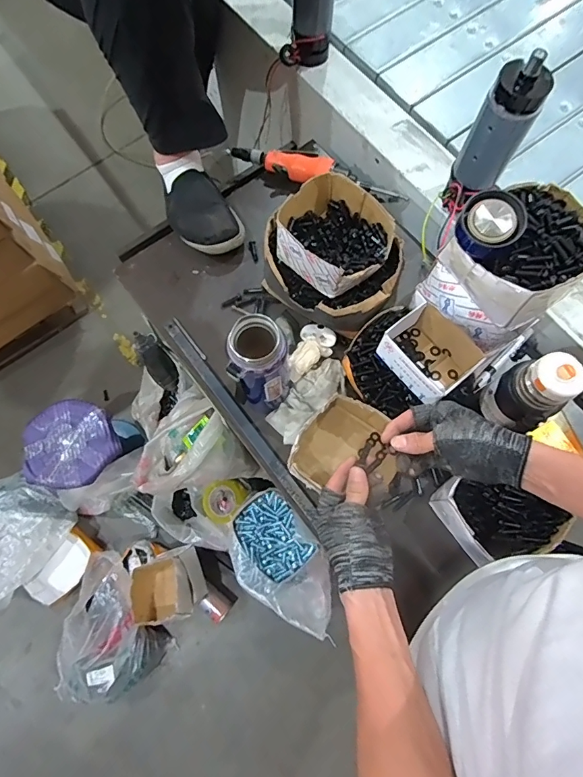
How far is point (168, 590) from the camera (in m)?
1.042
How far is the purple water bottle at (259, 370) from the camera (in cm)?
60.8
